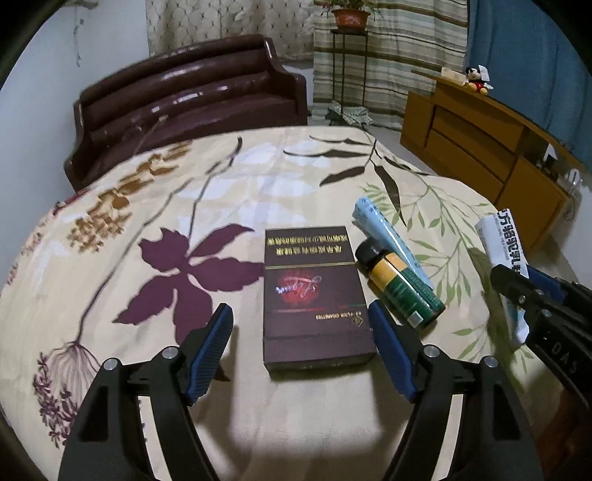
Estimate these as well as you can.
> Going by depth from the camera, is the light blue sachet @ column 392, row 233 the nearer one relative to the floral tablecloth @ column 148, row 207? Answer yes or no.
Yes.
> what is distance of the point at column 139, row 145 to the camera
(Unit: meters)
1.091 meters.
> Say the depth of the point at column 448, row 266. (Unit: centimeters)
15.4 centimeters.
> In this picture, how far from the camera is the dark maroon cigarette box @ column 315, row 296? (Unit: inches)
4.2 inches.
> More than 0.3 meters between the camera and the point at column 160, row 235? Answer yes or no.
No.
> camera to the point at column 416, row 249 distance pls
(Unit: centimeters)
16.6 centimeters.
